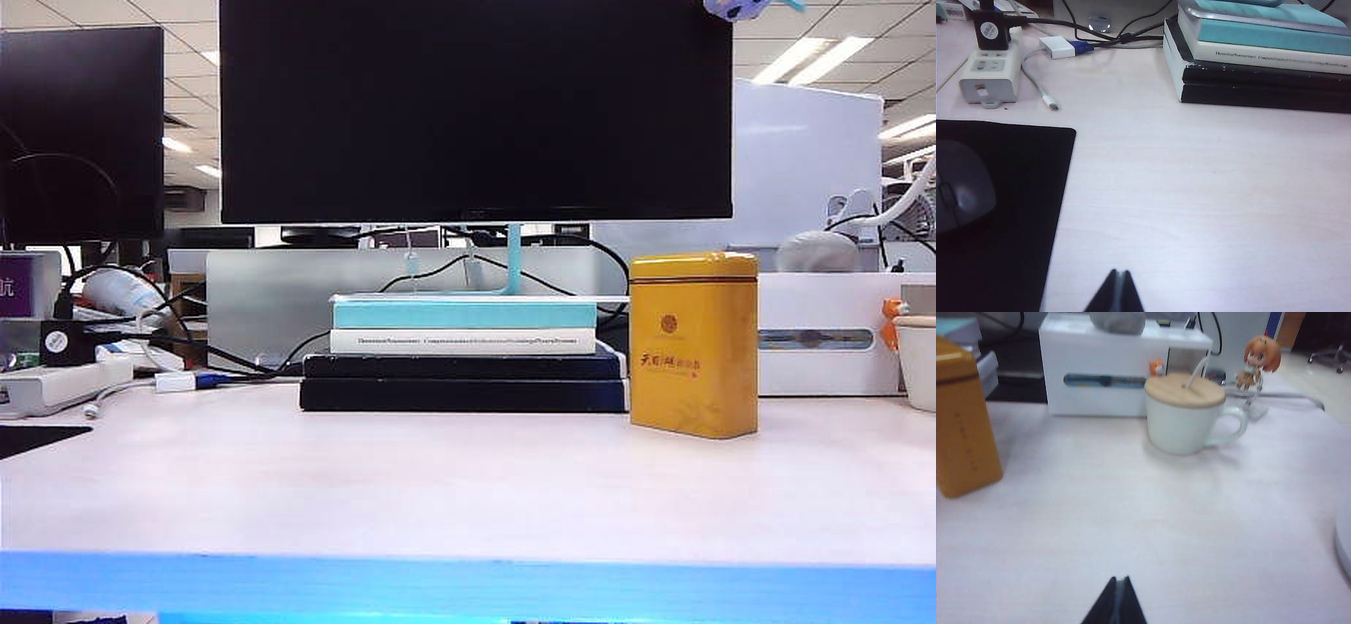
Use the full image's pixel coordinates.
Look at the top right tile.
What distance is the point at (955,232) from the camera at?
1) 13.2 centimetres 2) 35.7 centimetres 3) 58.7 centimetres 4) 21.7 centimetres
4) 21.7 centimetres
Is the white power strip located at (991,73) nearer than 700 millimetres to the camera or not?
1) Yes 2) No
1) Yes
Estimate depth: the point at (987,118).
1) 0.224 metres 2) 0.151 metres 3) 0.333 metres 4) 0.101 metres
3) 0.333 metres
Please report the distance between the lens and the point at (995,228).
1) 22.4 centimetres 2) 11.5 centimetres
1) 22.4 centimetres
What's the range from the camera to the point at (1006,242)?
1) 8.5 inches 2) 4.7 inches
1) 8.5 inches
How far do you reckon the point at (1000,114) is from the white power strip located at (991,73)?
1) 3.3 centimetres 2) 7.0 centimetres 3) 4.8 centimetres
3) 4.8 centimetres
